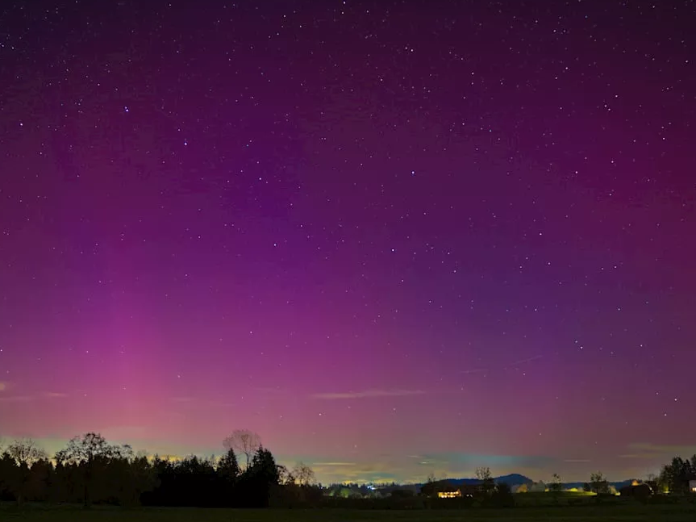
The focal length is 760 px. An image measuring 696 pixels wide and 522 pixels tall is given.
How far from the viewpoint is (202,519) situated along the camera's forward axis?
229ft

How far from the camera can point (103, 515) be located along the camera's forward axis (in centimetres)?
7799

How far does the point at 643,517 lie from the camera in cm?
5897

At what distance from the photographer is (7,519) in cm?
6091

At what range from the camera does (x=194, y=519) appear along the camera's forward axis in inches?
2661

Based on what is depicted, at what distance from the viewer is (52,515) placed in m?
75.1

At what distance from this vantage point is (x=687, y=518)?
54720mm

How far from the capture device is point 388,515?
254 ft

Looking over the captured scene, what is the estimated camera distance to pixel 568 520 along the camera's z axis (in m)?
57.7
